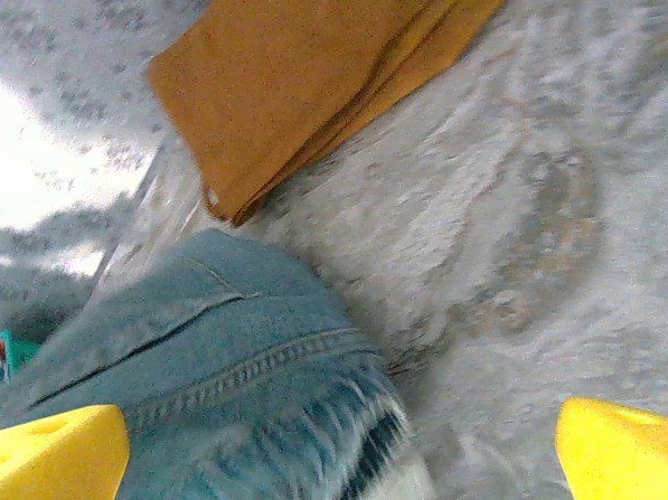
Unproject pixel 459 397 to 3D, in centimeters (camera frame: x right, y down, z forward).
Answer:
(7.5, 8.8, 25.8)

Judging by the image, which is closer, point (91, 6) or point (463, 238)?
point (463, 238)

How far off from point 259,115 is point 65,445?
31.7 cm

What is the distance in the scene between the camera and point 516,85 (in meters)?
0.252

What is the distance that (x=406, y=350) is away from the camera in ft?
0.940

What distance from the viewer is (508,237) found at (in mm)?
247

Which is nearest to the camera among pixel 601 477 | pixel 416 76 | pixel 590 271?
pixel 601 477

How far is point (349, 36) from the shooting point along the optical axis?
30.7cm

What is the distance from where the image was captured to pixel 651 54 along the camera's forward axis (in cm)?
20.8

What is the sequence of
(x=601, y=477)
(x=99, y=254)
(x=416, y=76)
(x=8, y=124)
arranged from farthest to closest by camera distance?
(x=99, y=254), (x=8, y=124), (x=416, y=76), (x=601, y=477)

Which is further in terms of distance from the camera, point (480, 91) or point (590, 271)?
point (480, 91)

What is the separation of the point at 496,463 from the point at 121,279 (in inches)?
21.68

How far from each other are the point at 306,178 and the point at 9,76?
32.7cm

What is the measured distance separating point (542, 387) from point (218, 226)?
1.109ft

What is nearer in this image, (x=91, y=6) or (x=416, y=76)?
(x=416, y=76)

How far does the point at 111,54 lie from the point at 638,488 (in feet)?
1.776

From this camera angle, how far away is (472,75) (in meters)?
0.272

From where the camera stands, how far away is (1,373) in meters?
0.586

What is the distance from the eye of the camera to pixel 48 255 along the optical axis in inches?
24.64

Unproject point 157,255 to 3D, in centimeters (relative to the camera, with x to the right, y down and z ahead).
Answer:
(-22.1, 0.7, 54.7)

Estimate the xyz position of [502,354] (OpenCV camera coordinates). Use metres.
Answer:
(0.095, 0.059, 0.243)

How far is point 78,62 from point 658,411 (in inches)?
21.84

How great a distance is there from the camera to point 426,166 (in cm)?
28.9
